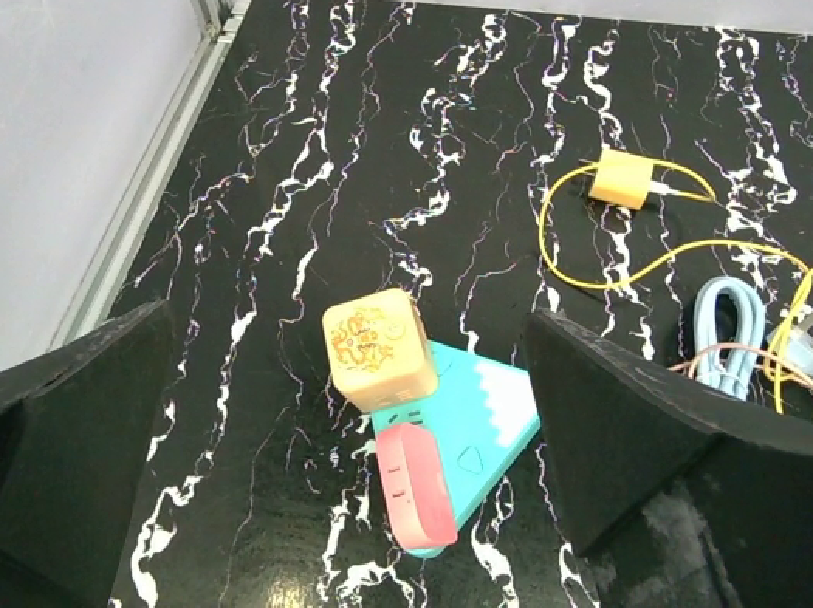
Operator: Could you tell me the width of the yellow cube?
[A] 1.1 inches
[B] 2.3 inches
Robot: B
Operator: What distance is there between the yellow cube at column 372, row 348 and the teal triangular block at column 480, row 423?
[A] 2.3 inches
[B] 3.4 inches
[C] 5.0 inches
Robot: B
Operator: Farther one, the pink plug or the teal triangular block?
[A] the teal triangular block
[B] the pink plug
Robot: A
